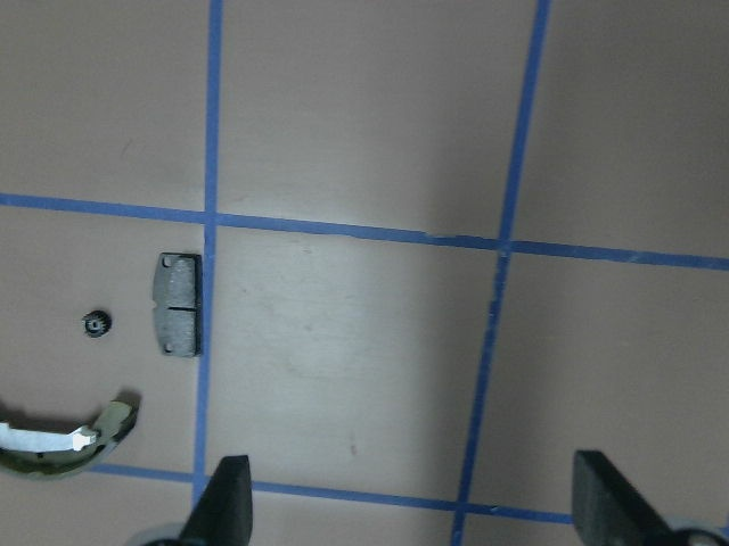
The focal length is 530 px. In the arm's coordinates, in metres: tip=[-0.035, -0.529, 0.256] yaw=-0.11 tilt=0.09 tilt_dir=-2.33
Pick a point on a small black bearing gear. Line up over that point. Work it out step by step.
Small black bearing gear: pixel (97, 323)
Going straight down, the gripper lands at: (402, 282)
Offset right in the image ≈ -0.258 m
Offset up in the image ≈ -0.031 m
Image right, in the arm's axes = (cos(yaw), sin(yaw)) = (cos(-0.11), sin(-0.11)) = (0.994, -0.110)
Image up, in the arm's axes = (-sin(yaw), cos(yaw)) = (0.110, 0.994)
Move = offset right × image right + offset up × image up = -0.258 × (0.994, -0.110) + (-0.031) × (0.110, 0.994) = (-0.260, -0.002) m
New position = tip + move = (-0.035, -0.529) + (-0.260, -0.002) = (-0.295, -0.531) m
Length of the move = √((-0.260)² + (-0.002)²) = 0.260 m
Lined up to begin with (within 0.02 m)? 0.260 ≥ 0.02, so no
